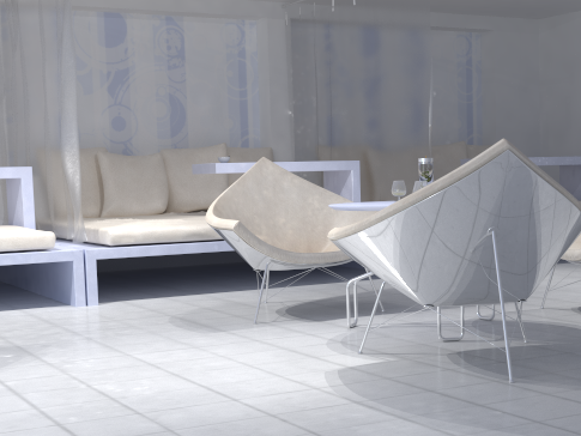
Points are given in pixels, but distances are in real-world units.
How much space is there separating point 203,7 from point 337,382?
5.25 metres

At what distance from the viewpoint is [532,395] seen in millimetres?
3050

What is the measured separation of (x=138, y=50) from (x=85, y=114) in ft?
2.07

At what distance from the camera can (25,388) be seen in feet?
11.4

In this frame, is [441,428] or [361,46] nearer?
[441,428]

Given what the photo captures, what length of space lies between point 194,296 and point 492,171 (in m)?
3.01

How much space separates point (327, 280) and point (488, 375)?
3.26 m

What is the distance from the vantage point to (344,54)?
7575mm

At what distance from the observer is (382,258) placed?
3505 millimetres

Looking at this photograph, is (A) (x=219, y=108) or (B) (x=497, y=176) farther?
(A) (x=219, y=108)

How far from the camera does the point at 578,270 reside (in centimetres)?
678

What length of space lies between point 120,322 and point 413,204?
82.3 inches

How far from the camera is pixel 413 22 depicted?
6784mm

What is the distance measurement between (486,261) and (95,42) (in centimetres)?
515

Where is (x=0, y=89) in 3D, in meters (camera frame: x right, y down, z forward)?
(-1.86, -0.82, 7.07)

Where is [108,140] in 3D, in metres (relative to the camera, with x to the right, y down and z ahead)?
(-1.34, -0.57, 8.01)

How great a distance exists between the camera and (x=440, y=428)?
2706 millimetres

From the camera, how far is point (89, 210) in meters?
7.58

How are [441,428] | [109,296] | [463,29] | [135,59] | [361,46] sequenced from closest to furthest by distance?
1. [441,428]
2. [109,296]
3. [361,46]
4. [135,59]
5. [463,29]

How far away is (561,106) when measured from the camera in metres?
9.32

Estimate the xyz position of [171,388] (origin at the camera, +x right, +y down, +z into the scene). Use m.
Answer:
(-0.37, 0.54, 3.37)

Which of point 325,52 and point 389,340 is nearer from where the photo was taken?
point 389,340

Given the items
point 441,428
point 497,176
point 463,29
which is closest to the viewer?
point 441,428
